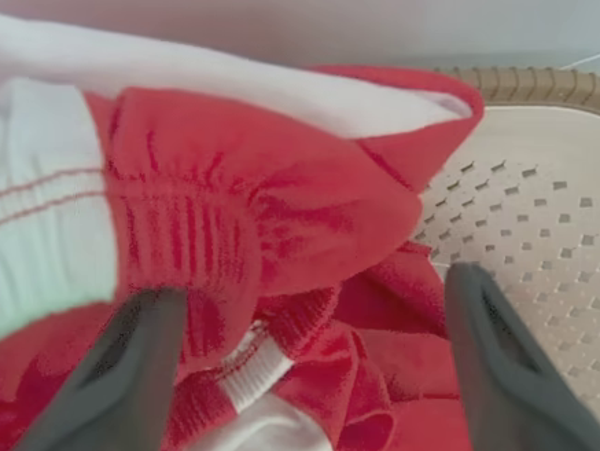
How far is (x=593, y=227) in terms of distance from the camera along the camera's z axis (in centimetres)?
26.5

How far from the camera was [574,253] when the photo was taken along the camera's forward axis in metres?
0.283

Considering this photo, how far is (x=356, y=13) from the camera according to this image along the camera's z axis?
7.53 inches

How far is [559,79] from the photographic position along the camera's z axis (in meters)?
0.215

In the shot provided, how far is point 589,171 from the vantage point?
0.803ft
